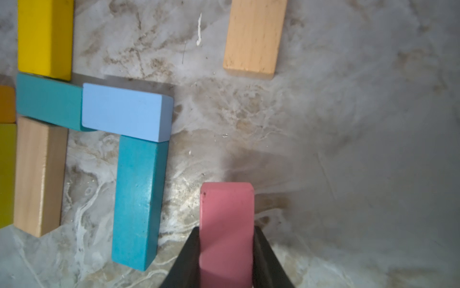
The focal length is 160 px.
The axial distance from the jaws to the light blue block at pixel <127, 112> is 4.0 cm.
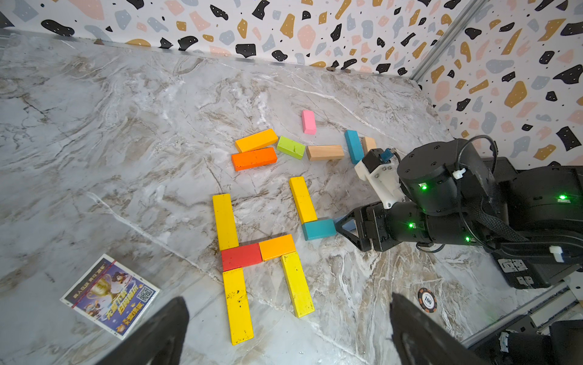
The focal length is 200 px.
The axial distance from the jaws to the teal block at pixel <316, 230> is 24.3 cm.
